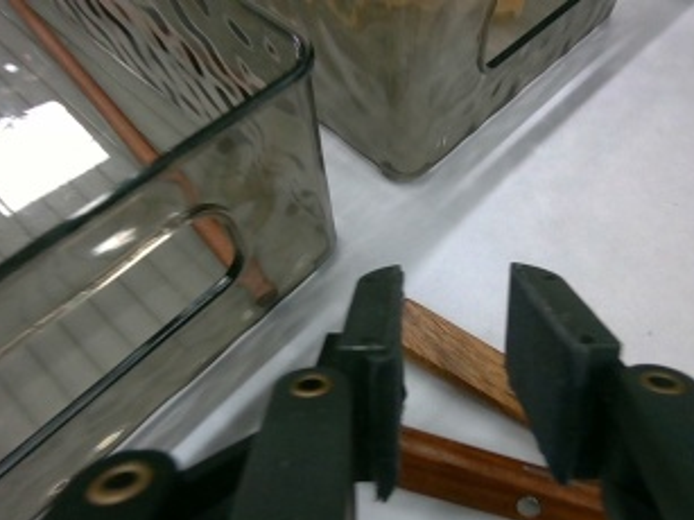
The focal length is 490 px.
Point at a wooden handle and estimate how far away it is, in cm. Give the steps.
Position in the image: (457, 473)
Edge pixels: (498, 514), (514, 460)
Size in the image = √((514 − 498)² + (514 − 460)²) = 56 px
Actual size ≈ 1.4 cm
Depth = focal length × actual size ÷ size in the image = 490 × 1.4 ÷ 56 = 12.2 cm
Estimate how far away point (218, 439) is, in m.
0.14
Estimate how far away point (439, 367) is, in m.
0.14
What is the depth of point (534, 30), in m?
0.18
